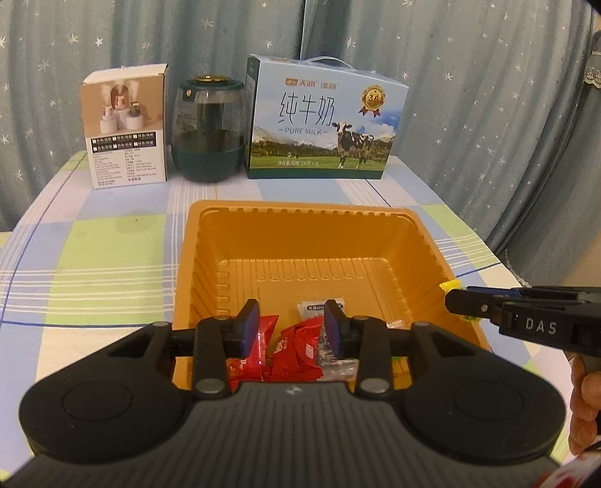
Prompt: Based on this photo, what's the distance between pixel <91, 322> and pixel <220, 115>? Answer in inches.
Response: 12.9 in

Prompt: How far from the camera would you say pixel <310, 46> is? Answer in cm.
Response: 51.2 cm

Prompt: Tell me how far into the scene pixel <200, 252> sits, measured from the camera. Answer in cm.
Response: 25.3 cm

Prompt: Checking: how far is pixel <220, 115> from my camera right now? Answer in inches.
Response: 15.0 in

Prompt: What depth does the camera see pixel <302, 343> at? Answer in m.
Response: 0.223 m

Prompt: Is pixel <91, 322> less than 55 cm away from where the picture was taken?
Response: Yes

